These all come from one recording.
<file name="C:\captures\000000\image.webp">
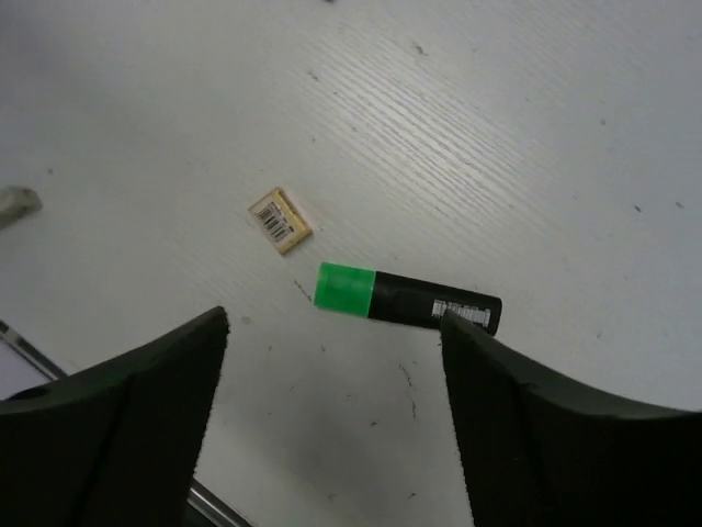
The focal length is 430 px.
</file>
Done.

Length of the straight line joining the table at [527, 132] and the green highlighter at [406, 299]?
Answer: They're about 11.6 cm apart.
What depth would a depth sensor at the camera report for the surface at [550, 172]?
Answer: That's 24.0 cm.
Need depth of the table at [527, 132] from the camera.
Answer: It's 24.0 cm away.
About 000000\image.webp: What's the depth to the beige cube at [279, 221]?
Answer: I'd say 24.5 cm.
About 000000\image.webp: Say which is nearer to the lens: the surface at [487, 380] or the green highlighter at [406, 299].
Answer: The surface at [487, 380] is nearer.
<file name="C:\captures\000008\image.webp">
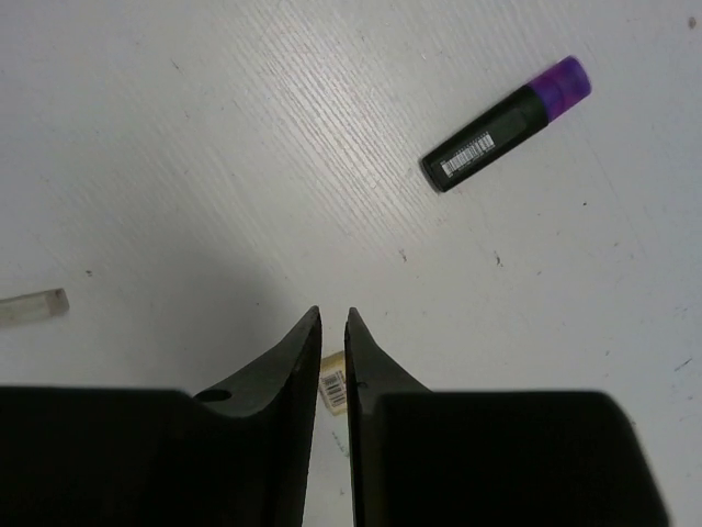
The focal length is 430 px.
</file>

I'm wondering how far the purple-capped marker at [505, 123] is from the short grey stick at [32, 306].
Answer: Roughly 27.0 cm.
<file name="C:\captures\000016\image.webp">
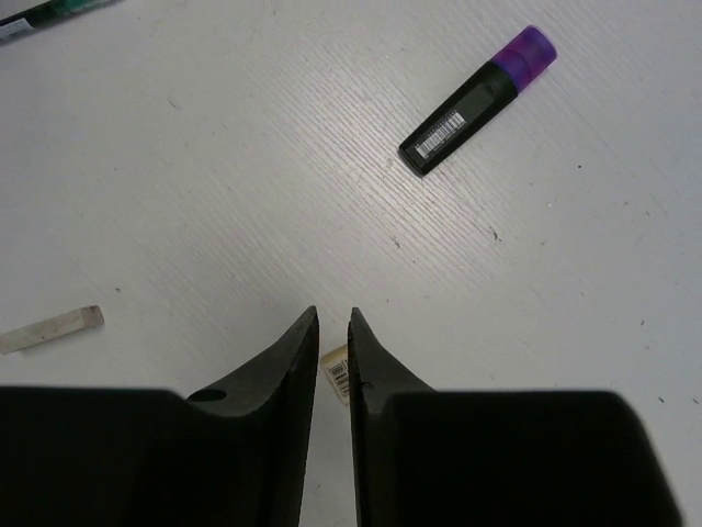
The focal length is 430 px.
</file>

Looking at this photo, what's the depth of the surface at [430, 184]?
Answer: 26.6 cm.
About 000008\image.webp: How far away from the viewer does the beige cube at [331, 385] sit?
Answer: Depth: 25.4 cm.
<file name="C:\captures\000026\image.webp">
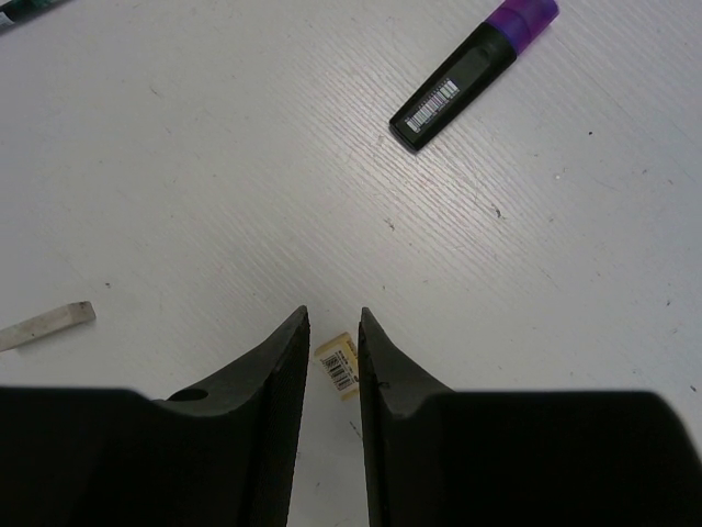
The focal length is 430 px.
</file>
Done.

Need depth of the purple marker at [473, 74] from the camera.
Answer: Around 23.0 cm.
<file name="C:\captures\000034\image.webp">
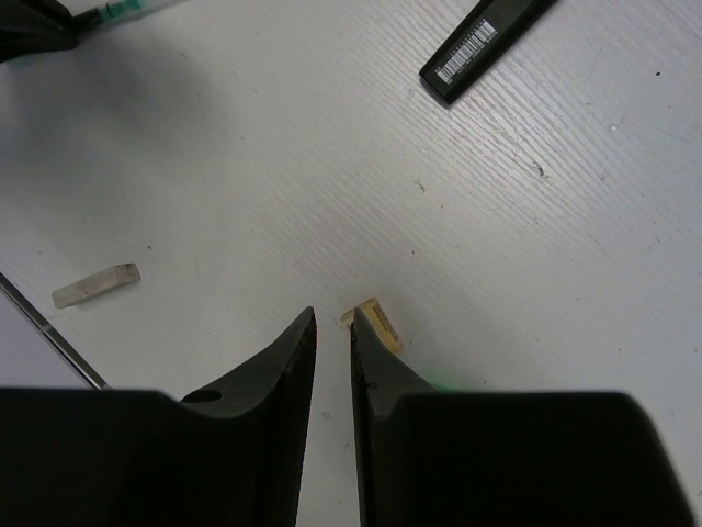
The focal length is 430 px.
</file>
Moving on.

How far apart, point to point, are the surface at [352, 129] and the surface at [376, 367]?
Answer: About 17.5 cm, straight-line.
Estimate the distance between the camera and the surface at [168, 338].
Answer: Roughly 28.5 cm from the viewpoint.
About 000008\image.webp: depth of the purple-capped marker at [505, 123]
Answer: About 24.3 cm.
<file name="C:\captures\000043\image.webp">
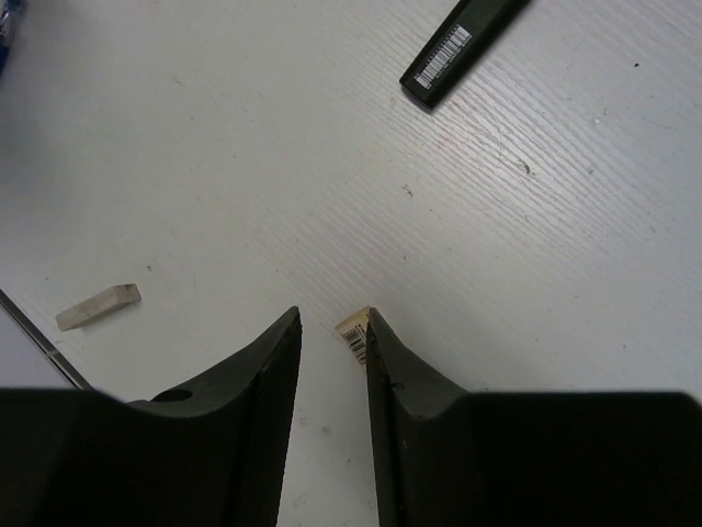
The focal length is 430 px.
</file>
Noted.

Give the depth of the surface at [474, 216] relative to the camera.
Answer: I'd say 22.9 cm.
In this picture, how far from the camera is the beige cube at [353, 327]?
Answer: About 23.8 cm from the camera.
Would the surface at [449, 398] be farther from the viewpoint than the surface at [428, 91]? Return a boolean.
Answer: False
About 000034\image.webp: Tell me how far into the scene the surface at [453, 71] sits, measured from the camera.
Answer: 21.2 cm, roughly.
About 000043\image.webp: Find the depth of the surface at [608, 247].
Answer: Somewhere near 21.4 cm.
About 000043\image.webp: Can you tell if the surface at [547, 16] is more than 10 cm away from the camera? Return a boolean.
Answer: True
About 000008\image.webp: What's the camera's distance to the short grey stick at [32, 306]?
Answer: 21.4 cm from the camera.
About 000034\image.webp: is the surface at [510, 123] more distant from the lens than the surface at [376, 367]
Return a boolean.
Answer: True
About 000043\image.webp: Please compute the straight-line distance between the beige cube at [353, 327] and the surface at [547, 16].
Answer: About 18.8 cm apart.
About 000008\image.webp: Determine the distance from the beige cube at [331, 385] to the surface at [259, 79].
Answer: Somewhere around 17.6 cm.
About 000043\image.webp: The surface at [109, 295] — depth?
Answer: The depth is 27.1 cm.
